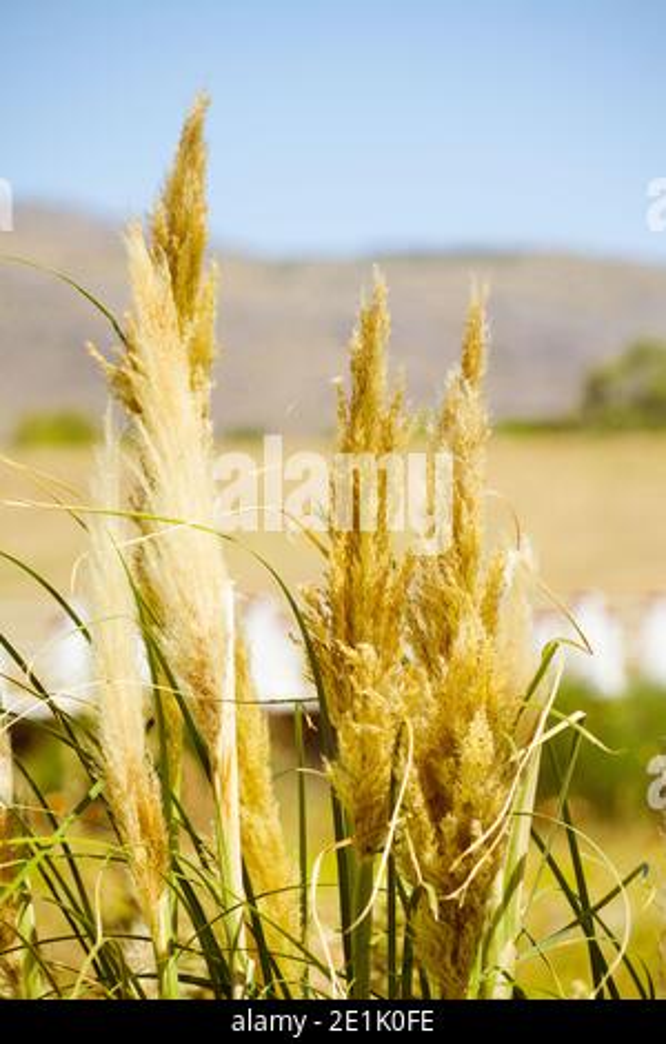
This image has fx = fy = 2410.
(1) Depth reading at the feathery plume at pixel <465, 694>?
Solution: 2.11 m.
(2) What depth does the camera see pixel <476, 845> at?
Solution: 2.08 m.
(3) How far does pixel <447, 840> sit from the feathery plume at pixel <465, 694>?
Solution: 0.13 m.
(4) Along the viewing direction, how far away is pixel <231, 783>?
Solution: 2.26 m.
(5) Does pixel <447, 840> lie beyond 4.7 m of the camera?
Solution: No.
